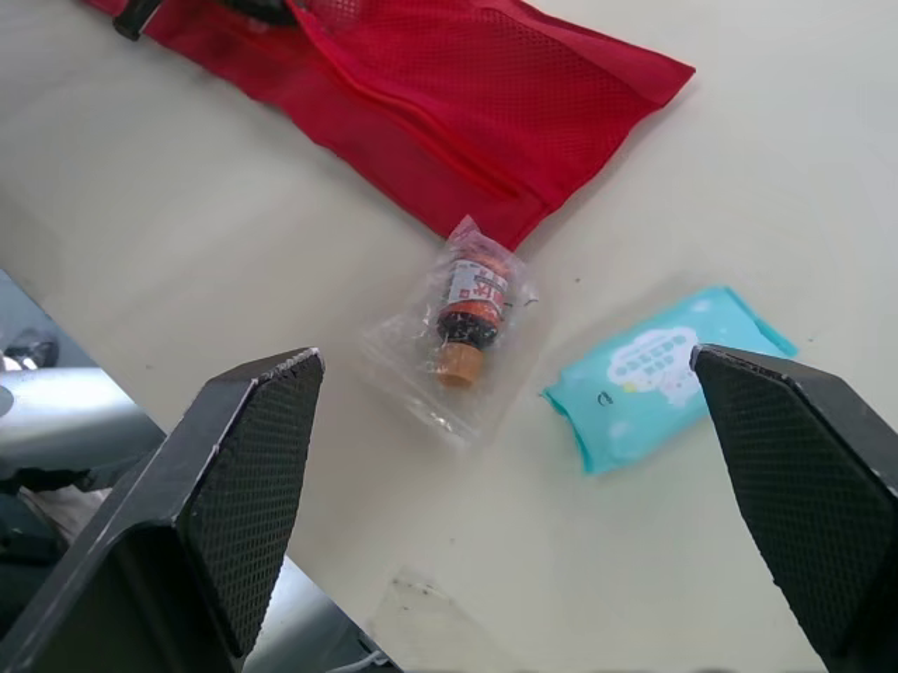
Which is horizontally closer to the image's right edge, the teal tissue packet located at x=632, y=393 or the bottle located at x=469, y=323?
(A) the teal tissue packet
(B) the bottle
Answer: (A)
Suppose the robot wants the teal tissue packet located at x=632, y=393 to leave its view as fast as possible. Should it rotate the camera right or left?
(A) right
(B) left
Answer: (B)
